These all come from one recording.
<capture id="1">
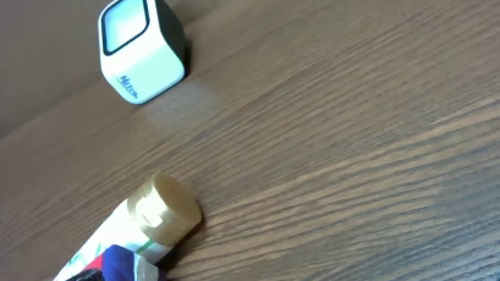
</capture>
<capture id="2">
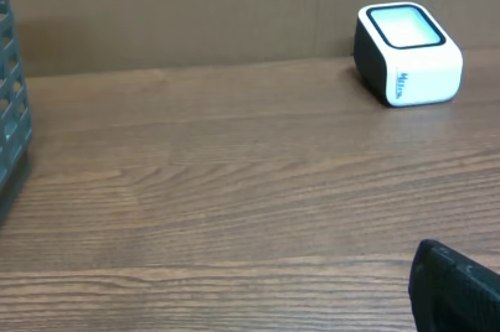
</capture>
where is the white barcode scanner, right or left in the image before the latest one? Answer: left
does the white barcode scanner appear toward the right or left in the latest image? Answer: right
